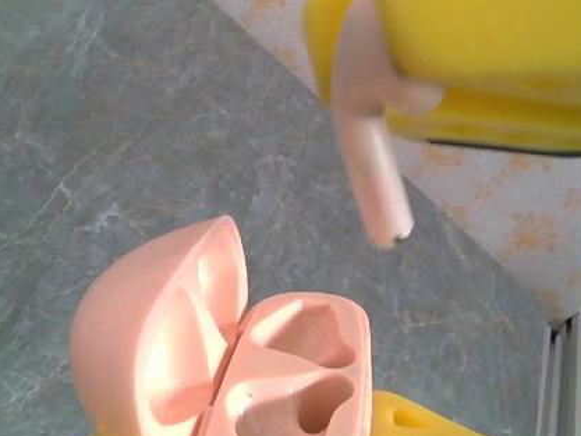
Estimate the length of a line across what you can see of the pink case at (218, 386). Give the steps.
Physical size ≈ 3.9 cm
Endpoints: (75, 386), (371, 386)
Size in the image = 371 - 75 = 296 px
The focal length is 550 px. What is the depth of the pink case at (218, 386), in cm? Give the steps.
Depth = focal length * physical size / size in the image = 550 * 3.9 / 296 = 7.2 cm
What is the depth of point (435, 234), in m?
0.557
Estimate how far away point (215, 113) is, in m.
0.474
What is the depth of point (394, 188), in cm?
7.1
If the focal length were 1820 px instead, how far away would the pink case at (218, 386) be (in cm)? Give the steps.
Depth = focal length * physical size / size in the image = 1820 * 3.9 / 296 = 24.0 cm
